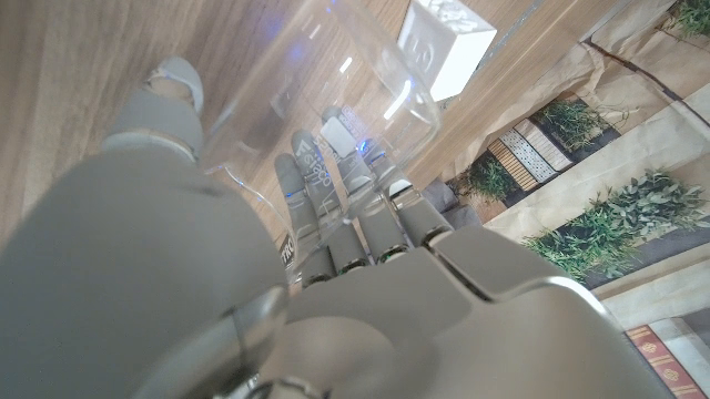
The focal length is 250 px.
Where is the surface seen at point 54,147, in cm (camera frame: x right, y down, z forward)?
(-15.9, -2.8, 13.4)

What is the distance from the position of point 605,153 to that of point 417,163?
0.327 m

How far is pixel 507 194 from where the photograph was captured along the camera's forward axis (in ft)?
1.701

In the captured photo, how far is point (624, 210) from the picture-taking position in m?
0.430

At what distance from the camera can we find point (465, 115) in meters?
0.431

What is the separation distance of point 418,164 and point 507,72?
0.621ft

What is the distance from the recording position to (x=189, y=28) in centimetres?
12.9

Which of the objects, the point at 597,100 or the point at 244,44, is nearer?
the point at 244,44

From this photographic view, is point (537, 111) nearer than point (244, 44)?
No

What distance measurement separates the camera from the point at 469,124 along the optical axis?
0.472 metres

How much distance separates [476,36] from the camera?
186mm

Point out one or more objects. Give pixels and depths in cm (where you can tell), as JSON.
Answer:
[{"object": "beaker", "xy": [322, 94]}, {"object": "white box", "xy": [446, 41], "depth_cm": 18.3}]

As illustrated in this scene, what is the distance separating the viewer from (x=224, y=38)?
0.141 meters

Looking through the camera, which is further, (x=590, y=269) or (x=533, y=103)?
(x=533, y=103)

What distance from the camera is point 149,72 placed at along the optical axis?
0.434 ft

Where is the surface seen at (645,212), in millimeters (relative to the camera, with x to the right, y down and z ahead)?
(495, 11, 417)

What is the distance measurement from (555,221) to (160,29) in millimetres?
612

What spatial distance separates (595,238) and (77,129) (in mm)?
675
